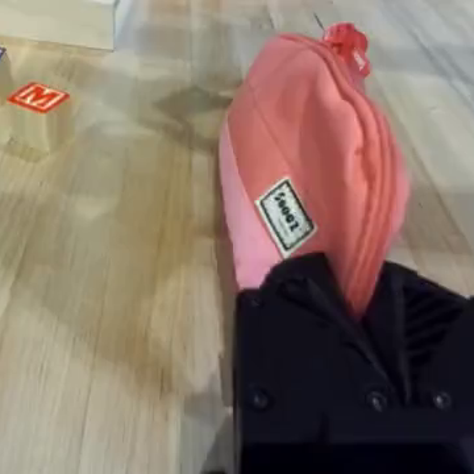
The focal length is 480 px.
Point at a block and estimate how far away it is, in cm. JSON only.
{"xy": [38, 103], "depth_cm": 30.5}
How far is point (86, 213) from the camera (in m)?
0.28
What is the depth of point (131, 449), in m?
0.19
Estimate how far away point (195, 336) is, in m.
0.23
